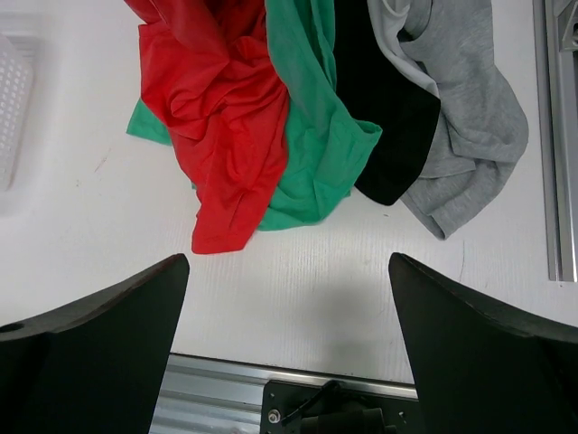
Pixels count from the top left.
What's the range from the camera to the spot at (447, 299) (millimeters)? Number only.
97

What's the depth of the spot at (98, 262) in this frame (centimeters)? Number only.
46.0

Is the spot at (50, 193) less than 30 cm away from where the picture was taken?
No.

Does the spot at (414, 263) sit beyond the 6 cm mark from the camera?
Yes.

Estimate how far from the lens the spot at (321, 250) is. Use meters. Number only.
0.416

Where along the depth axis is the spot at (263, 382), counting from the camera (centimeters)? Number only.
40.4

